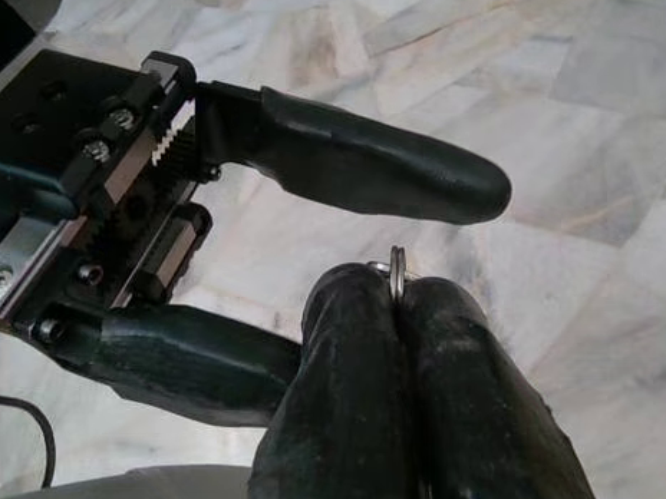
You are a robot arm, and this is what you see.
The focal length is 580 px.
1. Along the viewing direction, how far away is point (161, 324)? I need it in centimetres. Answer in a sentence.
The z-distance from the camera to point (161, 324) is 12.1 cm.
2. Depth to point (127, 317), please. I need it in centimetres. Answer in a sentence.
The estimated depth of point (127, 317) from the camera is 12.3 cm.
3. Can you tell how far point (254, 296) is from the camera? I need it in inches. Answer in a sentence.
The z-distance from the camera to point (254, 296) is 43.1 in.
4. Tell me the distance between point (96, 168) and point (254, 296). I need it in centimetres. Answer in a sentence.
distance from point (96, 168) to point (254, 296) is roughly 98.1 cm
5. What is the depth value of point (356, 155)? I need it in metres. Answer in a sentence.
Point (356, 155) has a depth from the camera of 0.152 m.
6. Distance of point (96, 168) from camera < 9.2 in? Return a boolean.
true
